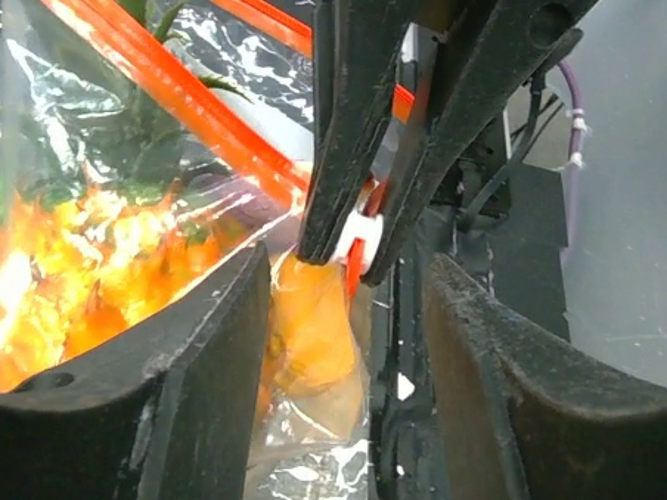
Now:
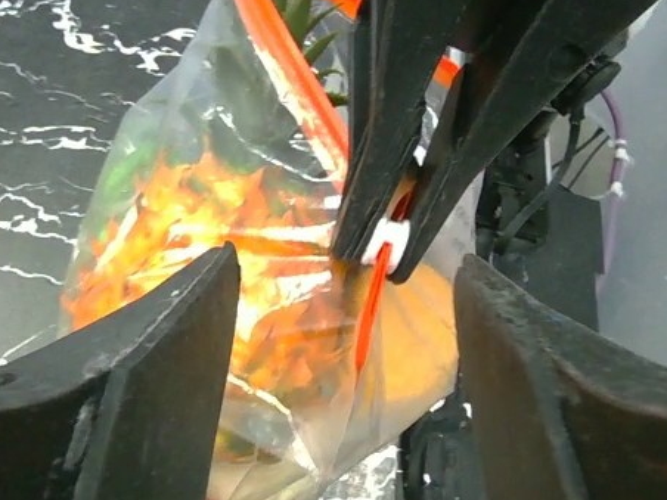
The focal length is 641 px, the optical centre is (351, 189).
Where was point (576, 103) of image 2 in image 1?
[538, 72]
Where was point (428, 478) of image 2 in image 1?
[401, 470]
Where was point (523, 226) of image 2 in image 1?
[486, 202]
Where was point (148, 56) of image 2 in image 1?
hidden
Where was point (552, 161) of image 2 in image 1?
[510, 133]
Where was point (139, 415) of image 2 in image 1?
on the gripper
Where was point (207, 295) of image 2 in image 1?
on the gripper
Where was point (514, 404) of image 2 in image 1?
on the gripper
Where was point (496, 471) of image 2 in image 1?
on the gripper
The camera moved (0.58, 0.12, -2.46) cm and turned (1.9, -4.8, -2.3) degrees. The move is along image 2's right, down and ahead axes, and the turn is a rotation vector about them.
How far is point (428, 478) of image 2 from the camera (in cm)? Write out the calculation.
Same point in image 1: (401, 470)
Lens distortion: small
Without the rotation = (401, 470) rotated by (-1.9, 4.8, 2.3) degrees = (445, 501)
Shift in y = 501 - 478 = 23 px
Pixels from centre = 501 - 189 = 312 px
Depth = (focal length * move down - pixels from centre * move ahead) / shift = (641 * 0.12 - 312 * (-2.46)) / 23 = (76.92 - (-767.52)) / 23 = 844.44 / 23 = 36.7 cm
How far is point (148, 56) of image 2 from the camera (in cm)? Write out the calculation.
Same point in image 1: hidden, so can't triangulate
Depth: about 47.6 cm
